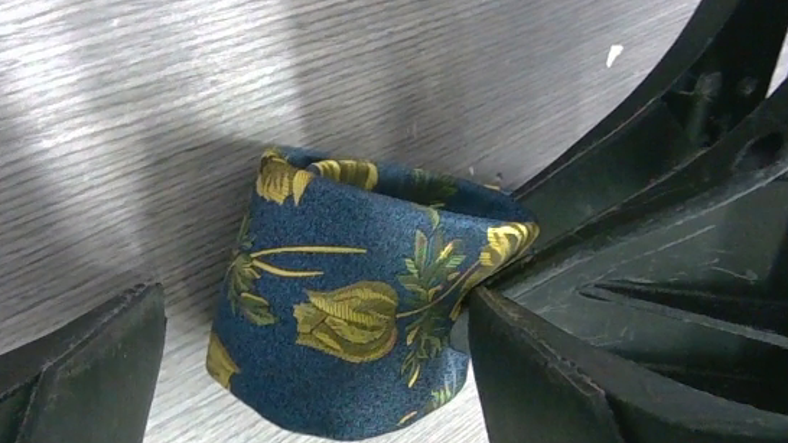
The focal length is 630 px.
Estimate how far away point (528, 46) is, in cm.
20.6
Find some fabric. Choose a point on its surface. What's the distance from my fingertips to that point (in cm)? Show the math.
Where the fingertips would meet: pixel (314, 298), depth ≈ 14.9 cm
Fabric: pixel (373, 240), depth ≈ 12.5 cm
Ahead = object depth - fingertip depth = 12.5 - 14.9 = -2.4 cm
Right of the fingertips ≈ 1.2 cm
Down from the fingertips ≈ -1.4 cm
Total distance = √(ahead² + right² + down²) = √((-2.4)² + 1.2² + (-1.4)²) = 3.0 cm
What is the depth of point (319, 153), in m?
0.164
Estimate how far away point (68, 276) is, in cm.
13.8
